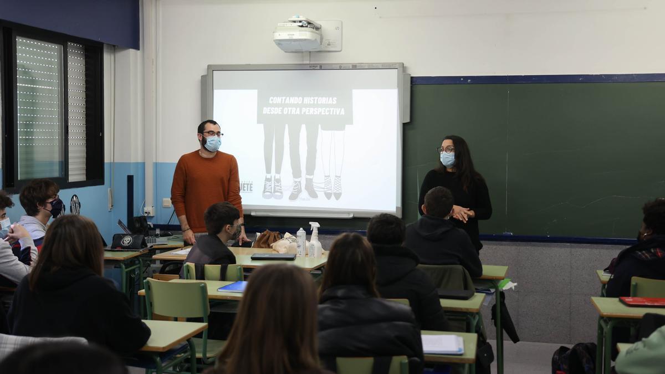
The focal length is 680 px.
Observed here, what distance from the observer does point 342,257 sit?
2.37m

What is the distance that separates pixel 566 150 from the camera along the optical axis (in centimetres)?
583

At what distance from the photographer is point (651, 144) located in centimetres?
566

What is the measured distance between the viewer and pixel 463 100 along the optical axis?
5.98 meters

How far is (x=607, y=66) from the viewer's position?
572 centimetres

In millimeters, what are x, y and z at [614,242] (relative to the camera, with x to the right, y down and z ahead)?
(2372, 471, 5754)

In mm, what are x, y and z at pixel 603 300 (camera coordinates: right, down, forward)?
(1444, 606, 3646)

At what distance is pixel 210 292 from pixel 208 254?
61cm

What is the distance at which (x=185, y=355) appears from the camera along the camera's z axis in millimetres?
3281

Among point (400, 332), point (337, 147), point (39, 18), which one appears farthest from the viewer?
point (337, 147)

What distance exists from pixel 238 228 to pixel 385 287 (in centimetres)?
297

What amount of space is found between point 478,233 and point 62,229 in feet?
11.4

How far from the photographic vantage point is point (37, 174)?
18.7 ft

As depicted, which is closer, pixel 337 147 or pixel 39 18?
pixel 39 18

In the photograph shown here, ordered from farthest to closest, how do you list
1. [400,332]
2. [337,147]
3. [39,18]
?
1. [337,147]
2. [39,18]
3. [400,332]

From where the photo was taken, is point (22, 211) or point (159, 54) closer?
point (22, 211)

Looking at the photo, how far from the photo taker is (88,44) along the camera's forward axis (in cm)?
627

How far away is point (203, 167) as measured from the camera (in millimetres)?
5797

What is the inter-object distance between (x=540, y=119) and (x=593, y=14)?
972mm

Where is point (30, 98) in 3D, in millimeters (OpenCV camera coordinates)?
(-2473, -727, 5602)

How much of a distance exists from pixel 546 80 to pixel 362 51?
1.62m

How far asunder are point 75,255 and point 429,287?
1485 mm

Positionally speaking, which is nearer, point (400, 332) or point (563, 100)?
point (400, 332)
